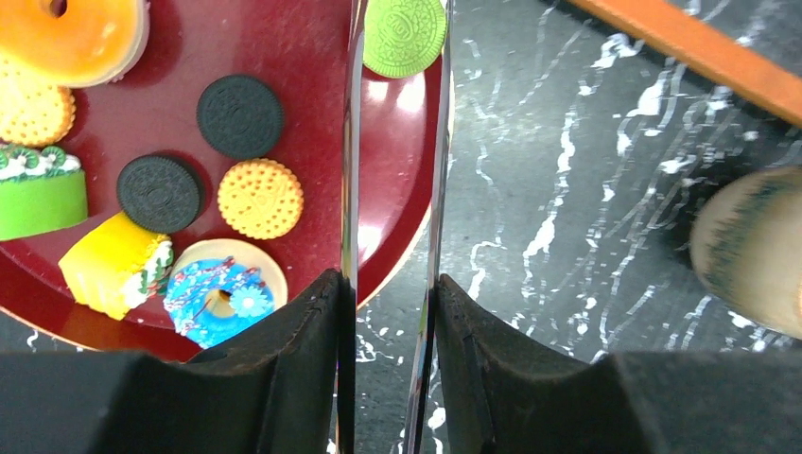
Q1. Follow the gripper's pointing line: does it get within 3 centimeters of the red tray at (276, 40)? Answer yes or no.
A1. no

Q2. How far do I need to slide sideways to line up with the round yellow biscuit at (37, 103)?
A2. About 18 centimeters to the left.

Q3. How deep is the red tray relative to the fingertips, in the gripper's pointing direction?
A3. Looks like 14 centimeters.

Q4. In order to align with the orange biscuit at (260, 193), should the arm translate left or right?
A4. It's left for the orange biscuit at (260, 193).

